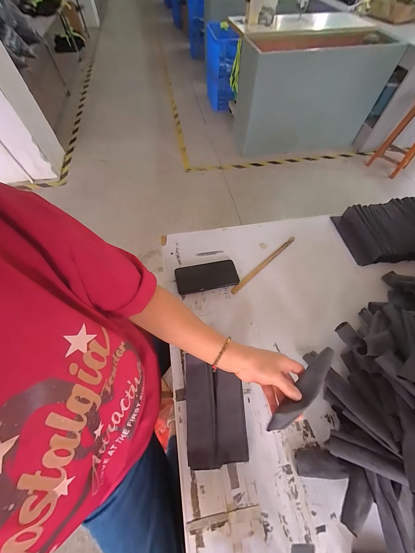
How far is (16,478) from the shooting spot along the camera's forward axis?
0.18 m

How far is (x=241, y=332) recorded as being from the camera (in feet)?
1.64

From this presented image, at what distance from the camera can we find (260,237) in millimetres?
640

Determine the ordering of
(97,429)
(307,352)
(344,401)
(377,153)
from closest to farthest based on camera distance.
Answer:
(97,429)
(344,401)
(307,352)
(377,153)

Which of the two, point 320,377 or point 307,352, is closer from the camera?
point 320,377

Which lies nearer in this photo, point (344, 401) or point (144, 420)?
point (144, 420)

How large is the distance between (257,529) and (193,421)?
18.9cm

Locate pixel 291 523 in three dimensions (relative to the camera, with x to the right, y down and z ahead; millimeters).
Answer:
(140, 412, 347)

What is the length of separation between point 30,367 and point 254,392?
1.294 feet

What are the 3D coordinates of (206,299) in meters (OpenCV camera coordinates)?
(-0.002, 0.059, 0.541)

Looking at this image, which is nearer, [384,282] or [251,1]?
[384,282]

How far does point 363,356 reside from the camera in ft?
1.30

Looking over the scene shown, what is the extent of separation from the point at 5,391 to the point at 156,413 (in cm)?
28.0

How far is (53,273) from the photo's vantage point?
21.8 cm

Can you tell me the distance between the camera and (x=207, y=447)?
14.37 inches

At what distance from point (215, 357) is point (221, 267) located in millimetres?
274

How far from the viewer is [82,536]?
32.75 inches

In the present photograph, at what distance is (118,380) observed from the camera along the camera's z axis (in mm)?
293

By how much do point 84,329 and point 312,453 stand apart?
45.5 centimetres

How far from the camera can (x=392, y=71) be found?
69.32 inches

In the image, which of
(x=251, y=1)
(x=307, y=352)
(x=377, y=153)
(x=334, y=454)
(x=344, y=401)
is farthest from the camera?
(x=377, y=153)

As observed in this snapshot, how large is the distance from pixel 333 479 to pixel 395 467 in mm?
105

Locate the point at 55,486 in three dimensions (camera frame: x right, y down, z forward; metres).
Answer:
(-0.151, 0.209, 0.208)
